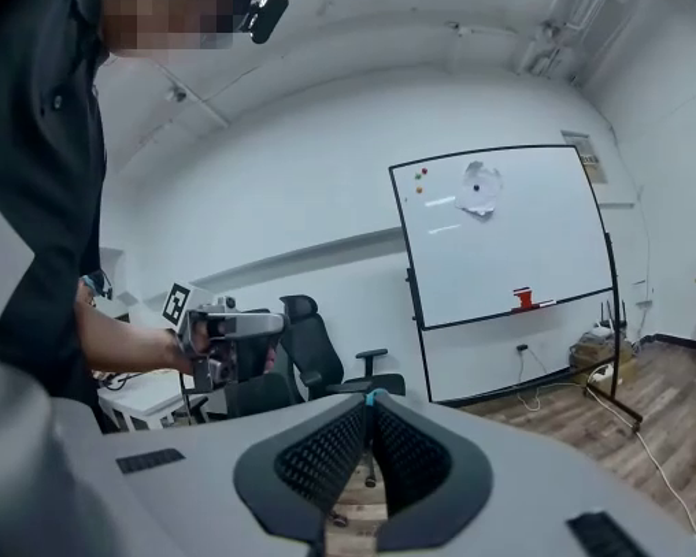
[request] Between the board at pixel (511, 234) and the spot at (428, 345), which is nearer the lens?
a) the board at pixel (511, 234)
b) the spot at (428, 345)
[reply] a) the board at pixel (511, 234)
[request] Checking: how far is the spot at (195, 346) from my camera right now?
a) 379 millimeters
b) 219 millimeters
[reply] b) 219 millimeters
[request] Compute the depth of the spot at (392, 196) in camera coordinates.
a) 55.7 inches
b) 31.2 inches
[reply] a) 55.7 inches
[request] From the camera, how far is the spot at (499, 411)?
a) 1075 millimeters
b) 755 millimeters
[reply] a) 1075 millimeters
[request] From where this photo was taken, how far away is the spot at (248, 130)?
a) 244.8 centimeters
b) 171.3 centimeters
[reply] b) 171.3 centimeters
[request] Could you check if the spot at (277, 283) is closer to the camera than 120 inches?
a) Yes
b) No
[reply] a) Yes
